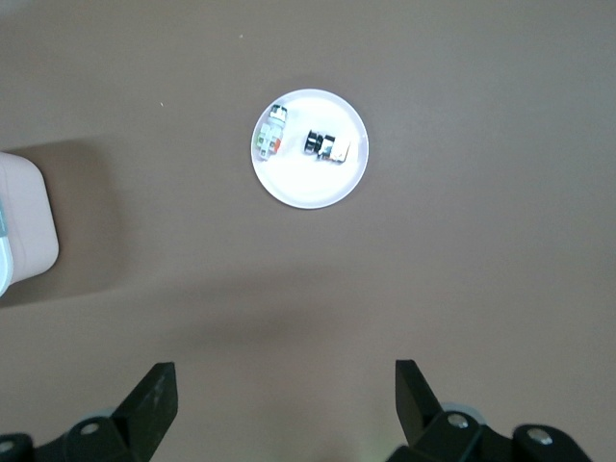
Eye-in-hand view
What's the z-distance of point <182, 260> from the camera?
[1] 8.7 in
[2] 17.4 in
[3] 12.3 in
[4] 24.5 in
[4] 24.5 in

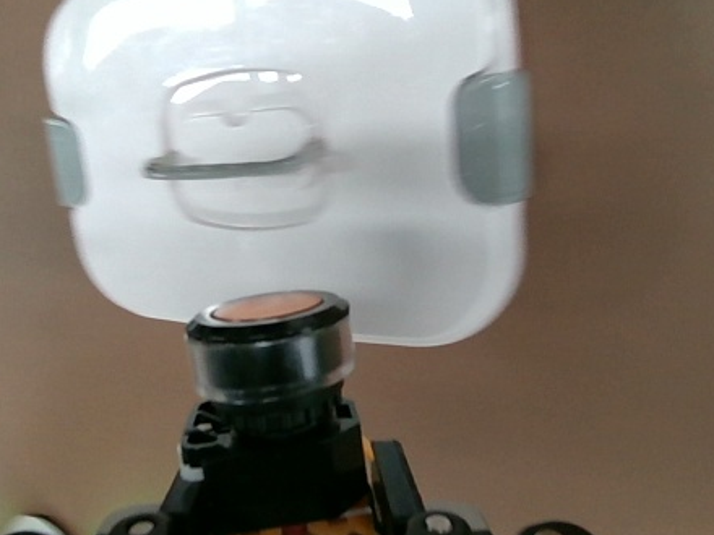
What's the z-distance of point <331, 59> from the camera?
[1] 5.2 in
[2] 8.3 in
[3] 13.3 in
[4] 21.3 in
[3] 13.3 in

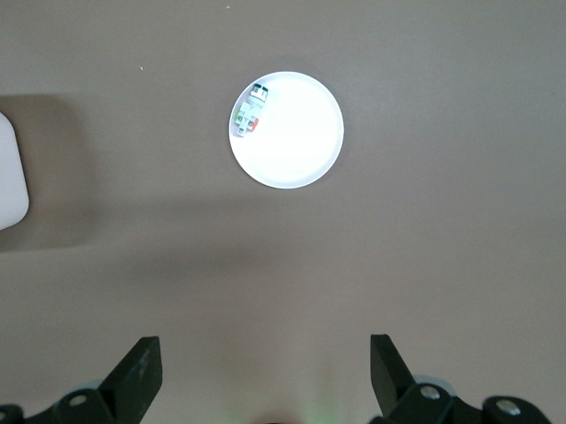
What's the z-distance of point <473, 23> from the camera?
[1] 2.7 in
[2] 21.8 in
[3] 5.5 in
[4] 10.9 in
[2] 21.8 in

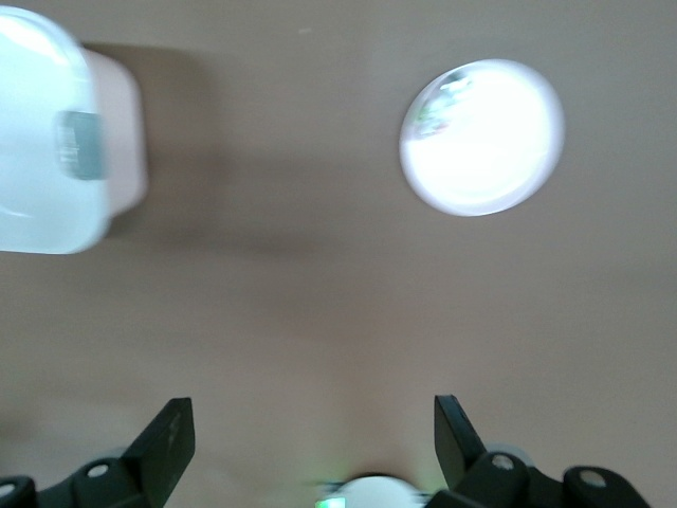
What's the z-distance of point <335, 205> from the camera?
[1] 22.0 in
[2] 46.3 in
[1] 22.0 in

